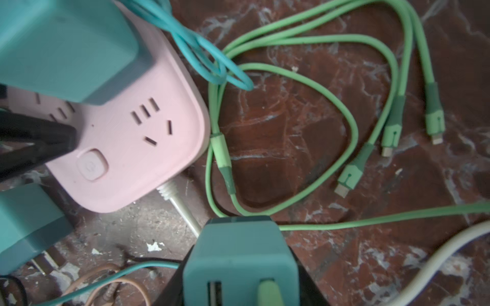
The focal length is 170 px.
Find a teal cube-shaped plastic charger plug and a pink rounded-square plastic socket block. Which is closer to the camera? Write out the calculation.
Teal cube-shaped plastic charger plug: at (70, 43), depth ≈ 5.7 cm
Pink rounded-square plastic socket block: at (143, 135), depth ≈ 9.8 cm
Depths: 5.7 < 9.8
Answer: teal cube-shaped plastic charger plug
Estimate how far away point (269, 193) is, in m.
0.13
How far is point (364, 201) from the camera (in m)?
0.13
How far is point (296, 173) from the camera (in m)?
0.13
